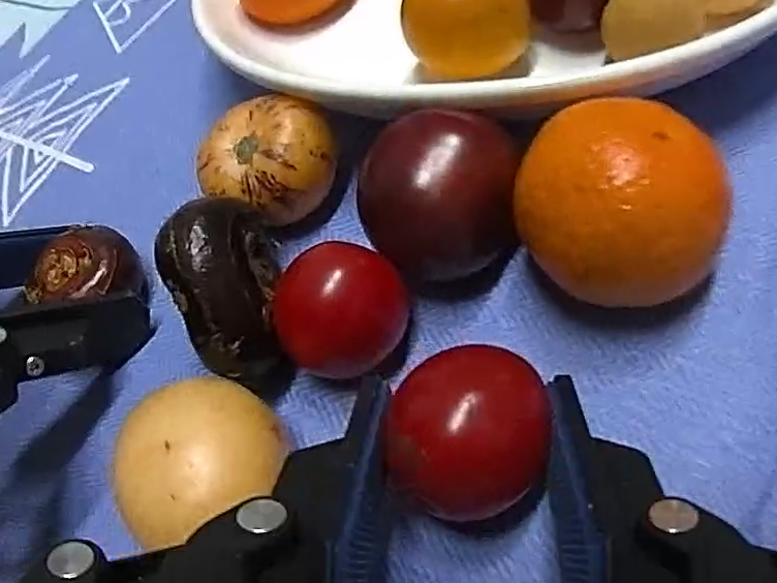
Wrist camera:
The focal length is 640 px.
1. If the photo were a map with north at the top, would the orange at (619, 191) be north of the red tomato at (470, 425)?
yes
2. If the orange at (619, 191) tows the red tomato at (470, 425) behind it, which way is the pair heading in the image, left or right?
right
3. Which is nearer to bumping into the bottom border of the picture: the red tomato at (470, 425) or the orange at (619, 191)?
the red tomato
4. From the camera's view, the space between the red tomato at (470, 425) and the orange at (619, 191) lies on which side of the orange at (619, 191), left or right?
left
